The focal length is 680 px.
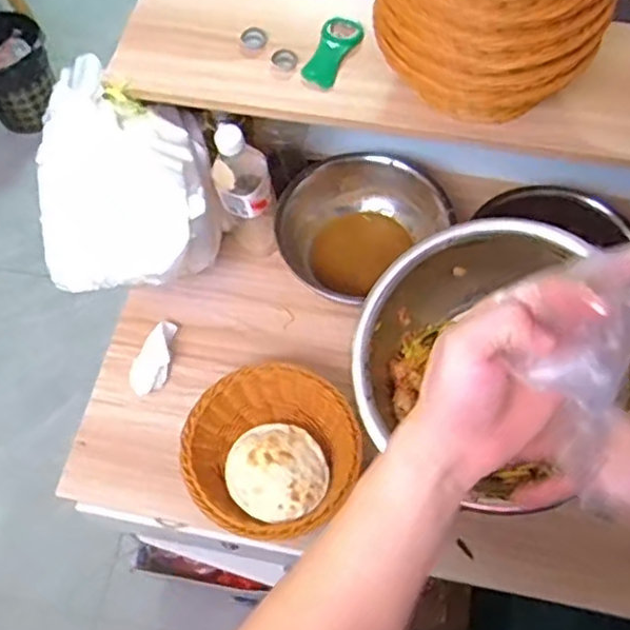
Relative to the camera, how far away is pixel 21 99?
1806 millimetres

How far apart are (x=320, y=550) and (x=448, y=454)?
8.7 cm

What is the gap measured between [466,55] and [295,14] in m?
0.270

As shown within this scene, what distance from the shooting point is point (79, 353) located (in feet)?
5.247

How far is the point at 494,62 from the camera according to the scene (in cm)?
60.7

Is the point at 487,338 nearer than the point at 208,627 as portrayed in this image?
Yes

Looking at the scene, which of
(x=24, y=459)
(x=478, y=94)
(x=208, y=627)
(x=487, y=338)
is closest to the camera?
(x=487, y=338)

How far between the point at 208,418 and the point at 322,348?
18.2 cm

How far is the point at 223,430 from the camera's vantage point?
0.817 meters

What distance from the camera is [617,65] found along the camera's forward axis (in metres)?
0.728

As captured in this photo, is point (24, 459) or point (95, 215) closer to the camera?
point (95, 215)

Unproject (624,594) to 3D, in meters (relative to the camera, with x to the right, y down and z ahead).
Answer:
(0.331, 0.299, 0.728)

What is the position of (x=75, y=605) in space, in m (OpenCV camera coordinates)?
(-0.495, 0.599, 1.393)

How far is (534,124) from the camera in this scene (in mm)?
709

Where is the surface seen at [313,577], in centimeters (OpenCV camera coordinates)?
(-0.1, 14.0, 36.2)

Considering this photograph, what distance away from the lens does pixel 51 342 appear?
1.605 metres

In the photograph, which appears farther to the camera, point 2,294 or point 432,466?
point 2,294

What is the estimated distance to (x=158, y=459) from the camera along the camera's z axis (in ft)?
2.678

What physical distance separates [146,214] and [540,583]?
0.597 m

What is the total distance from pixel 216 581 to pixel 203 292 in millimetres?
442

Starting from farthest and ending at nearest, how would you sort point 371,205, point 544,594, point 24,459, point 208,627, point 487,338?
point 24,459 > point 208,627 > point 371,205 > point 544,594 > point 487,338

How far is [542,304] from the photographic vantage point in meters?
0.362

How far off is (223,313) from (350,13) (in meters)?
0.397
